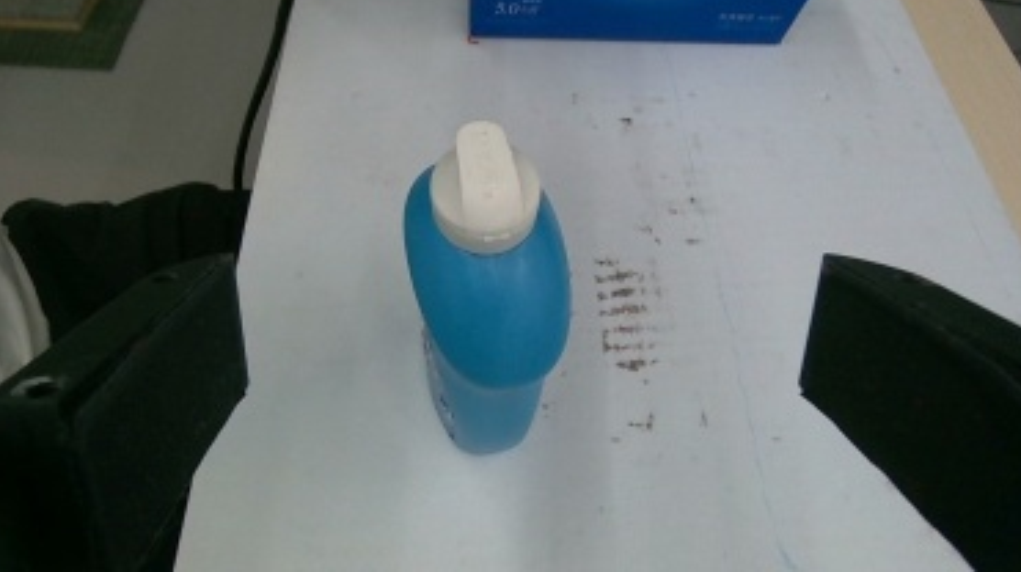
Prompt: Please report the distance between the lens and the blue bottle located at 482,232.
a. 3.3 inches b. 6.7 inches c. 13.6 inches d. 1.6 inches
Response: b

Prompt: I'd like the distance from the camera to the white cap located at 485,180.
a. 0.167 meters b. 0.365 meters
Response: a

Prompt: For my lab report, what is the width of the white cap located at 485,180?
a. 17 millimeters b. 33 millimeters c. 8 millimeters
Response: b

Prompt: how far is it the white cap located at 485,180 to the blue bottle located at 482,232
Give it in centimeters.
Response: 1.5 centimeters

